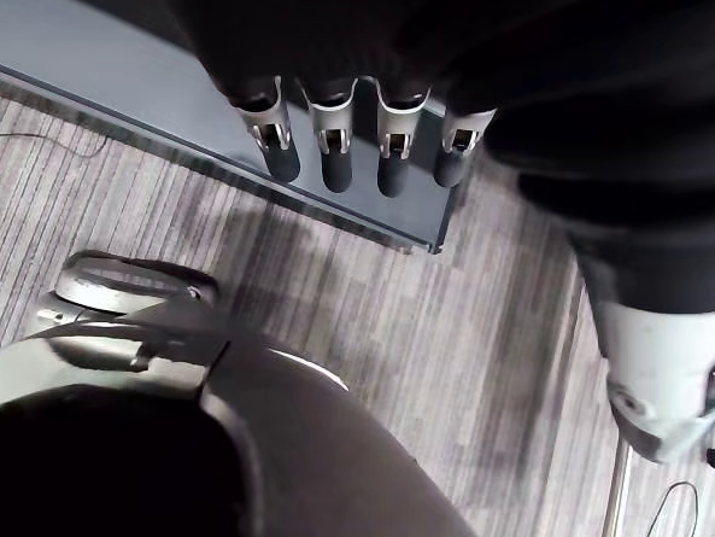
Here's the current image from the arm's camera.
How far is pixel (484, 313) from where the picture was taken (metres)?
0.737 metres
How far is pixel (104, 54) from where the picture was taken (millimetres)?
408 millimetres
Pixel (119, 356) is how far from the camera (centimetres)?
16.2 centimetres
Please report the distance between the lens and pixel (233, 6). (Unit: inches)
2.6 inches
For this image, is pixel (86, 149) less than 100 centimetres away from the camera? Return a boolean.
true
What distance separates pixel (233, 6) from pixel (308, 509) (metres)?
0.112 metres
